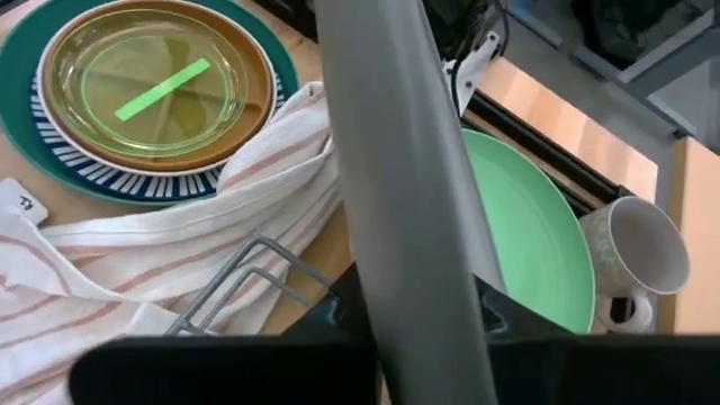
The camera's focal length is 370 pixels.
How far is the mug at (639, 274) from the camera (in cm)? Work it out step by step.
True size ≈ 13.3 cm
Edges: (626, 197), (649, 326)
Size in pixels = √((649 − 626)² + (326 − 197)²) = 131 px
Depth = focal length × true size ÷ size in pixels = 370 × 13.3 ÷ 131 = 37.6 cm
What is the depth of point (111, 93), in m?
0.324
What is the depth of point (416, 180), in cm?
5.8
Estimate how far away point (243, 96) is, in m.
0.363
